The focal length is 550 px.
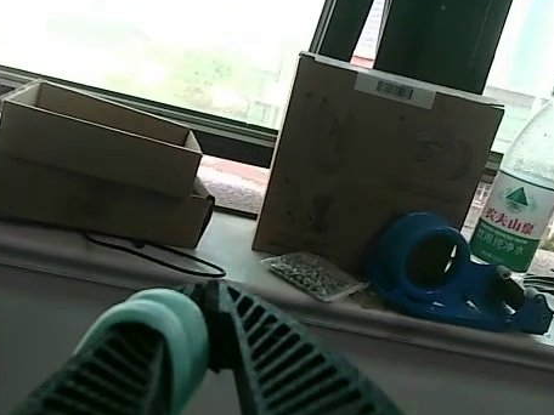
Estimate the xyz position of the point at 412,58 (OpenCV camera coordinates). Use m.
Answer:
(0.179, -0.197, 0.744)

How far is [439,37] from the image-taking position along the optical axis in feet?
2.421

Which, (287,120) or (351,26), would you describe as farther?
(351,26)

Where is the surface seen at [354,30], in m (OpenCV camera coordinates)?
(0.104, -0.241, 0.758)

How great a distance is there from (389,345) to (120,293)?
258mm

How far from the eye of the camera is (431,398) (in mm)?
564

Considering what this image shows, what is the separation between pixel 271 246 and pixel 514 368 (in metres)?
0.278

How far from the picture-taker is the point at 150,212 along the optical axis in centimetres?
49.5

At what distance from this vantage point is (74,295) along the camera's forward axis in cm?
46.7

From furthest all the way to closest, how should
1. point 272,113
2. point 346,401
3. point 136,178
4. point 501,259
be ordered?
point 272,113
point 501,259
point 136,178
point 346,401

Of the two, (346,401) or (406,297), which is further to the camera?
(406,297)

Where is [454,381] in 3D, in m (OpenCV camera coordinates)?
(0.176, 0.173, 0.567)

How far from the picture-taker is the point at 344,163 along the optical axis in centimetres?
55.6

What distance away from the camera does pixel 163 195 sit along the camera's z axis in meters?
0.496

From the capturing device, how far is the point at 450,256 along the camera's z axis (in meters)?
0.615

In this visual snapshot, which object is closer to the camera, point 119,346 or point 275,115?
point 119,346

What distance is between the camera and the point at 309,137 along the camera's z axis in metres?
0.543

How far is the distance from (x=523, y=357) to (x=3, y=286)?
513mm

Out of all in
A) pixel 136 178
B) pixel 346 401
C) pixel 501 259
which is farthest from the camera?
pixel 501 259

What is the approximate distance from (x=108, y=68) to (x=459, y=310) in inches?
25.19

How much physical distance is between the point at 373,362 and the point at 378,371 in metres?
0.016

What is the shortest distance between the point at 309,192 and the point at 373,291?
0.126 m

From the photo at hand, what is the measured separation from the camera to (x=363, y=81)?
542mm
